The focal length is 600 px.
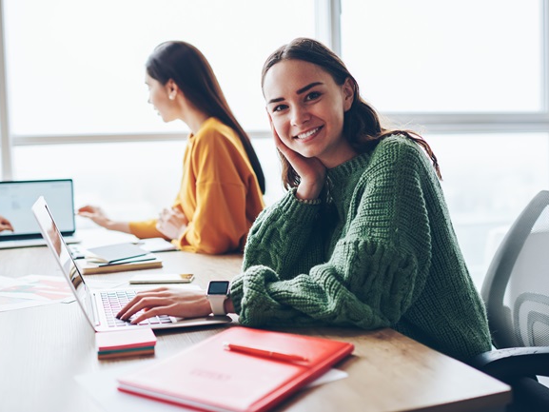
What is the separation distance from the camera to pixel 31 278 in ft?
5.13

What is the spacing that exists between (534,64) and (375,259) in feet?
9.33

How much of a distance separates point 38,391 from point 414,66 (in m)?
2.77

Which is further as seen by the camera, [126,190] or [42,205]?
[126,190]

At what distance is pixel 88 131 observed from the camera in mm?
2679

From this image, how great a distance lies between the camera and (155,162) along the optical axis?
2.79 metres

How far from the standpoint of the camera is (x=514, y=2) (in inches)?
131

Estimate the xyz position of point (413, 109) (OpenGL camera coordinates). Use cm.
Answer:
(73, 51, -318)

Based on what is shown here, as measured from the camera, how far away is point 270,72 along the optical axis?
52.8 inches

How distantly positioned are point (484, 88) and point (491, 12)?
41 centimetres

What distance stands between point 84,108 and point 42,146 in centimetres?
25

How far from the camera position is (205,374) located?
802 mm

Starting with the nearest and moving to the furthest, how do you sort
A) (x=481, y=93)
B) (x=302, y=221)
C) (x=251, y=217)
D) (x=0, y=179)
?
(x=302, y=221), (x=251, y=217), (x=0, y=179), (x=481, y=93)

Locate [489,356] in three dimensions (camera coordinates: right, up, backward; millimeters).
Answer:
(408, -286, -1147)

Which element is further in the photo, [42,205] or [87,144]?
[87,144]

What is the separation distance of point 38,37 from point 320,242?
188 centimetres

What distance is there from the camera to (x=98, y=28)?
271cm

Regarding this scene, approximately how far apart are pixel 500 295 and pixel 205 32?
6.45 ft

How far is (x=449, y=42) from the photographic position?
323 centimetres

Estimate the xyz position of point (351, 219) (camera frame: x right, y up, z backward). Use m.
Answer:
(0.15, -0.03, -1.21)

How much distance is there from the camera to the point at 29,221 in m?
2.22

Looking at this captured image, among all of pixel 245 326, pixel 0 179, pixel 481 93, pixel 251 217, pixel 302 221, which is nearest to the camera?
pixel 245 326

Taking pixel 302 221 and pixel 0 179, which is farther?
pixel 0 179
